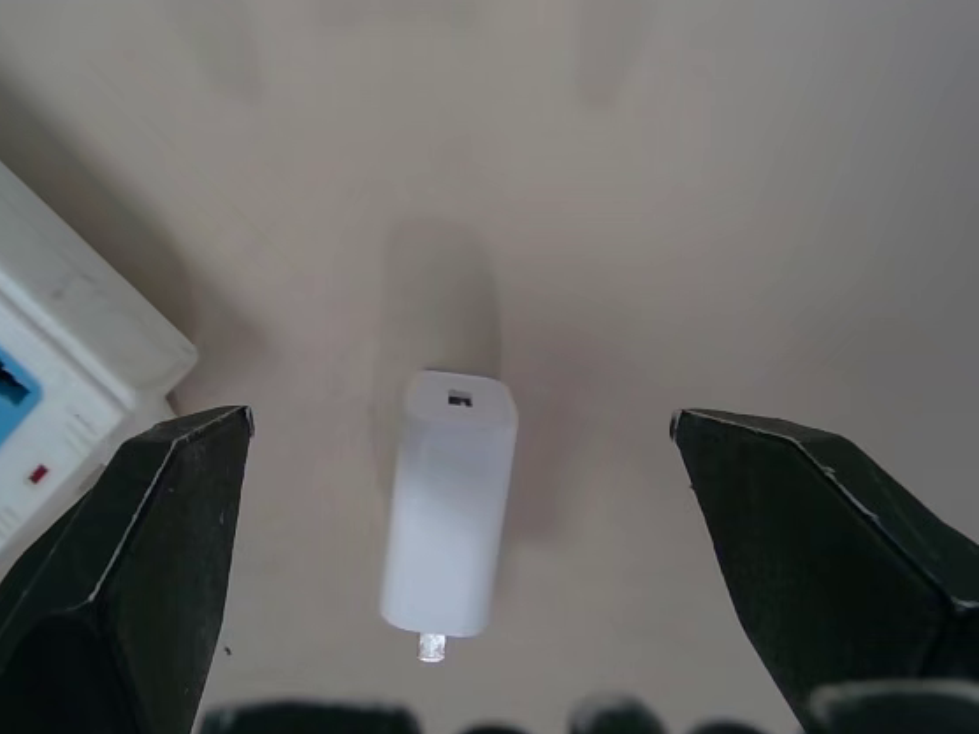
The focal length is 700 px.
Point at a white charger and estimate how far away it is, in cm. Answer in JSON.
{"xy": [461, 418], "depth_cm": 14.0}
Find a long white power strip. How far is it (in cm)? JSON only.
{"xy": [13, 357], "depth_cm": 13.9}
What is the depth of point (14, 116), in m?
0.161
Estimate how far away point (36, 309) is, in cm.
13.8
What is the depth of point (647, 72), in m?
0.152
